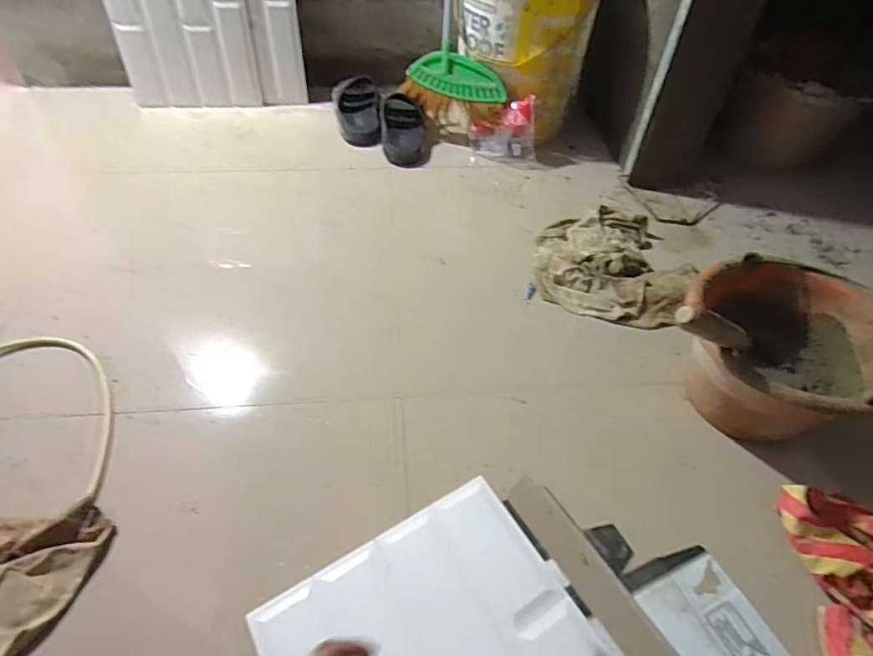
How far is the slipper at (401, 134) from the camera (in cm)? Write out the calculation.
Edge pixels: (401, 92), (404, 167)
Physical span across the view ≈ 16.7 cm
Apparent span = √((404 − 401)² + (167 − 92)²) = 75 px
Focal length ≈ 520 px
Distance = focal length × physical span ÷ apparent span = 520 × 16.7 ÷ 75 = 115.8 cm
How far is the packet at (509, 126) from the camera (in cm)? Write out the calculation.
Edge pixels: (469, 128), (534, 128)
Physical span across the view ≈ 14.0 cm
Apparent span = 534 − 469 = 65 px
Distance = focal length × physical span ÷ apparent span = 520 × 14.0 ÷ 65 = 112.0 cm
